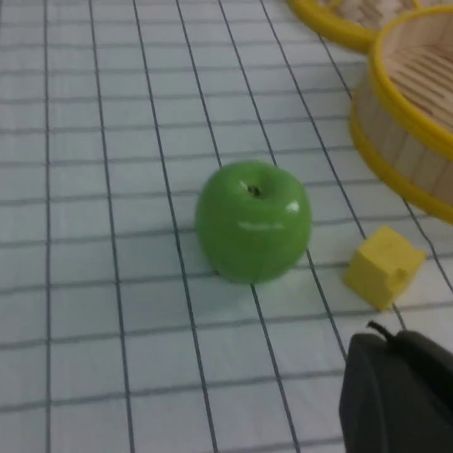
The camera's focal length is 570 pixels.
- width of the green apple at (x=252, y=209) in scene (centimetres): 7.5
